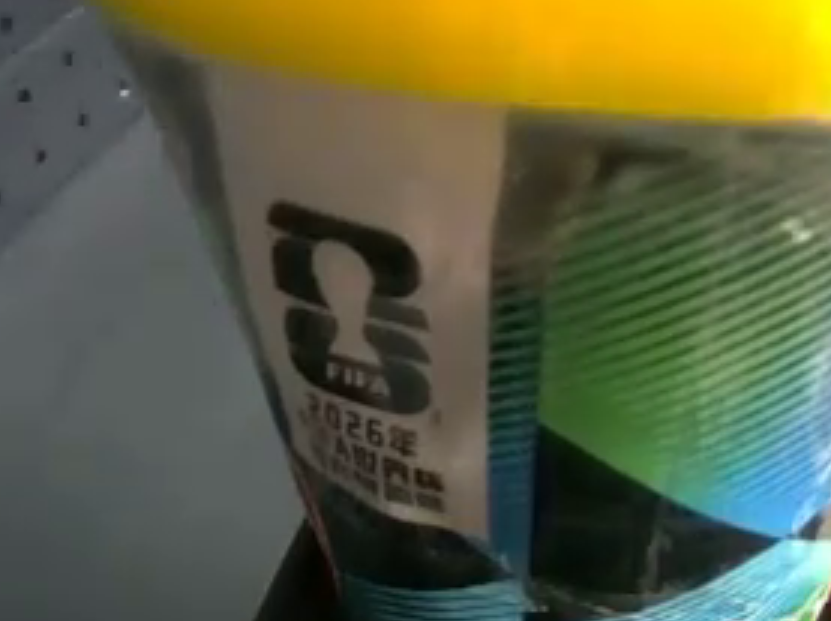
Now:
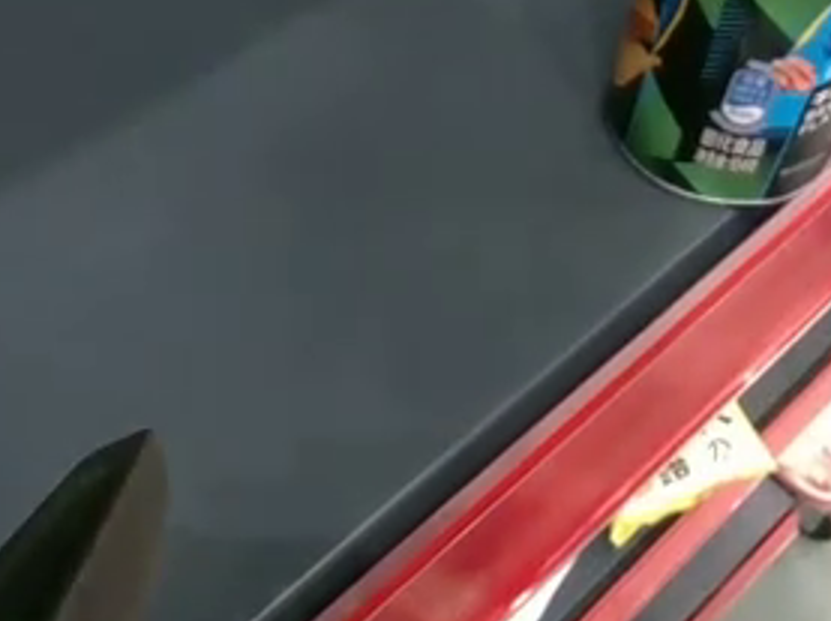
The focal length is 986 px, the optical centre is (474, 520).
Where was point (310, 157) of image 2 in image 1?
out of view
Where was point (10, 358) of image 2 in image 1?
out of view
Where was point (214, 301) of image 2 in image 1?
out of view
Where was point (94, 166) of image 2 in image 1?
out of view
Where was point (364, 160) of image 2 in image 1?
out of view
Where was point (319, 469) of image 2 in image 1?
out of view
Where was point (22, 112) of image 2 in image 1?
out of view
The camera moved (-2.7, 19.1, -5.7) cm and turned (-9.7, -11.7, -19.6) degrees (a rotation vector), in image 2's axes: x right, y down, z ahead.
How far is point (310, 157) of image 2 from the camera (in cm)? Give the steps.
In image 1: out of view, so can't triangulate
Estimated depth ~ 26.4 cm
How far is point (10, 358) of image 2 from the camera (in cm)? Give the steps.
In image 1: out of view, so can't triangulate
Estimated depth ~ 23.3 cm
